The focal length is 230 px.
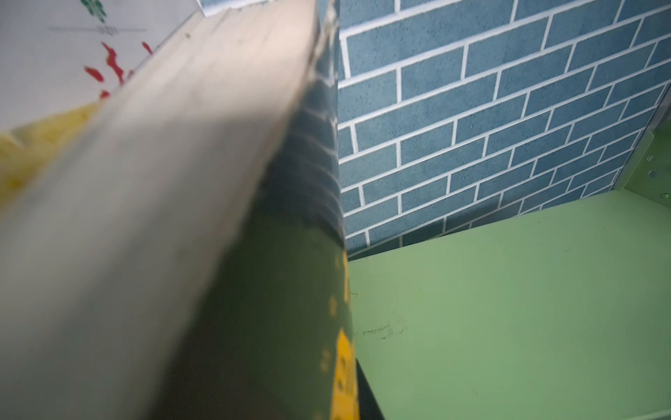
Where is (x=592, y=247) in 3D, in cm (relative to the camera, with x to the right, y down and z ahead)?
(28.9, 1.9, 25.5)

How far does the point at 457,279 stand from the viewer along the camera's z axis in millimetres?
260

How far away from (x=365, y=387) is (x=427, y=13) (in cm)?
34.0

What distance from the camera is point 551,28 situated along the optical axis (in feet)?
1.024

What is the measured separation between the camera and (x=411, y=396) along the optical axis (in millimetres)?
191

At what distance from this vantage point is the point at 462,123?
1.141 ft

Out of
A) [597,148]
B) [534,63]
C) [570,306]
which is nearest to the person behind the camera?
[570,306]

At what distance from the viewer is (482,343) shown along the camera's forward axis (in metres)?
0.208

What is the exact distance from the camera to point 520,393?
7.00 inches

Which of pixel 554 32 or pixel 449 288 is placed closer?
pixel 449 288

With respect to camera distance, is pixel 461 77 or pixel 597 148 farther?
pixel 597 148

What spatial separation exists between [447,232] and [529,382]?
0.320 metres

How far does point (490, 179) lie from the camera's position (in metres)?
0.428

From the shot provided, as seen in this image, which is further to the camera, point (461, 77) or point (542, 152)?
point (542, 152)

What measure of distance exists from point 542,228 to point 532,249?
0.042 metres

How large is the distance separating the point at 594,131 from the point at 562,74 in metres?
0.183

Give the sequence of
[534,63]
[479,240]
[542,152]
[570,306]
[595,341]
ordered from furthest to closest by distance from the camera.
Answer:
[542,152], [534,63], [479,240], [570,306], [595,341]

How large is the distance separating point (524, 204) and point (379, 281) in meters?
0.430

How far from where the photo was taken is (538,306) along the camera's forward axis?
0.221 meters

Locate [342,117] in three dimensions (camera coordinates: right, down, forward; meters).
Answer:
(0.018, -0.128, 0.290)

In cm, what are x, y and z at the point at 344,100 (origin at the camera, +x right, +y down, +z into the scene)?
(2.0, -14.3, 28.1)

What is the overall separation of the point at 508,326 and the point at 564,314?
50 mm

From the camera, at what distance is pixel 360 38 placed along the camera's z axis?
0.252 m
